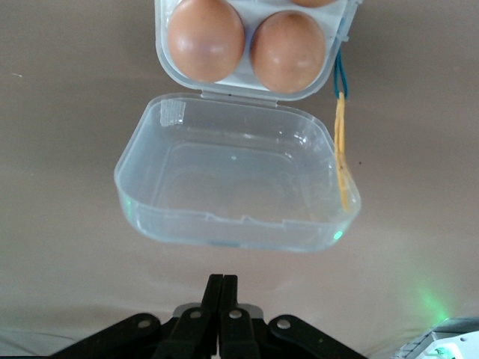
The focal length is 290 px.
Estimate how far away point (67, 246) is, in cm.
33.5
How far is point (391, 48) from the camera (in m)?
0.200
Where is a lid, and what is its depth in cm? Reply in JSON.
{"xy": [236, 179], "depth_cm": 19.5}
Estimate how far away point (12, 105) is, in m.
0.219
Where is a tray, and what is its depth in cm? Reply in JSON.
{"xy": [161, 56], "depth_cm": 16.3}
